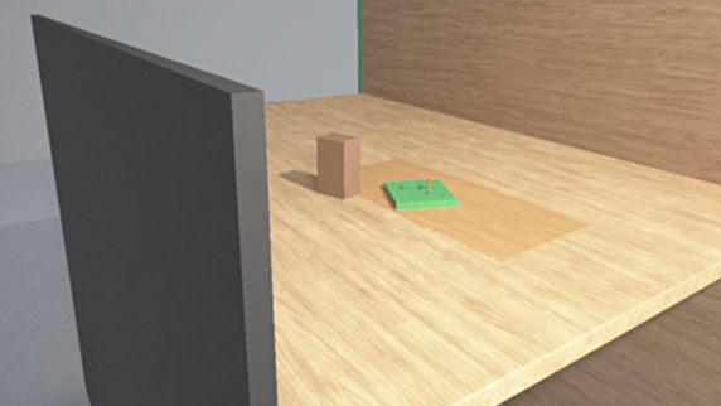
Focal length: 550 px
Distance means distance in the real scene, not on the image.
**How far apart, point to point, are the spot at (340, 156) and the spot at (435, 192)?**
19.5 centimetres.

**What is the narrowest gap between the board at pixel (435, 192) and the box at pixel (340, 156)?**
5.2 centimetres.

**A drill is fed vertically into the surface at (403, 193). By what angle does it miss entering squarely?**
2 deg.

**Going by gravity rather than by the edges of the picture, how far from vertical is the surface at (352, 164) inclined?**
0 deg.

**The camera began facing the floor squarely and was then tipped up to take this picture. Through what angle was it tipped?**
70 deg.

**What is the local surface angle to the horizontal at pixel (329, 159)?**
90 deg.

